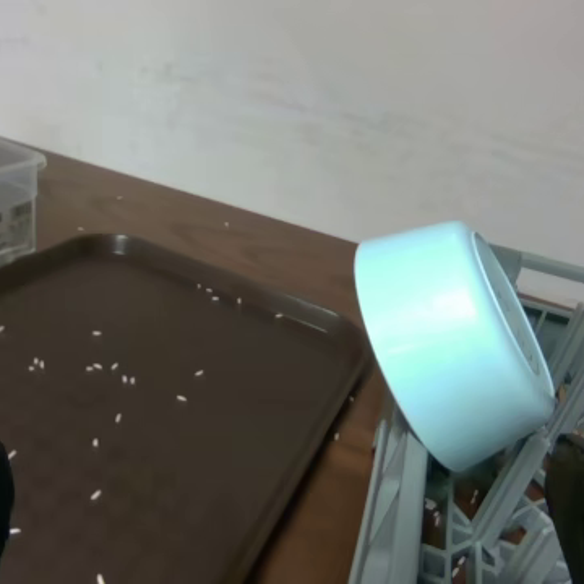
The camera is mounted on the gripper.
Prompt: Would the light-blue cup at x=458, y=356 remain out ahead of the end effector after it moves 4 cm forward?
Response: yep

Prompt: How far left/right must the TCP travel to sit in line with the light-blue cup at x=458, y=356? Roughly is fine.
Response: Around 7 cm right.

